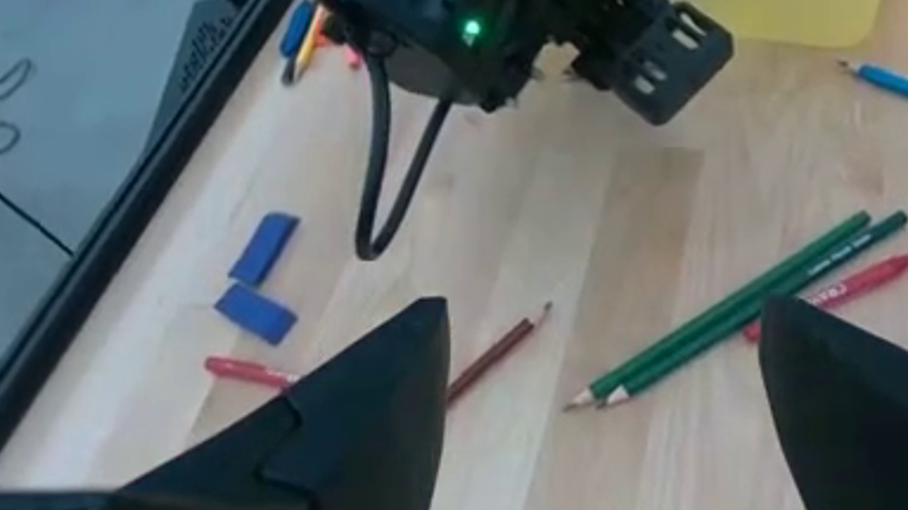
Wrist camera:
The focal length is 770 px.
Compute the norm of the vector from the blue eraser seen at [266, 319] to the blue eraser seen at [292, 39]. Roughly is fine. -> 24 centimeters
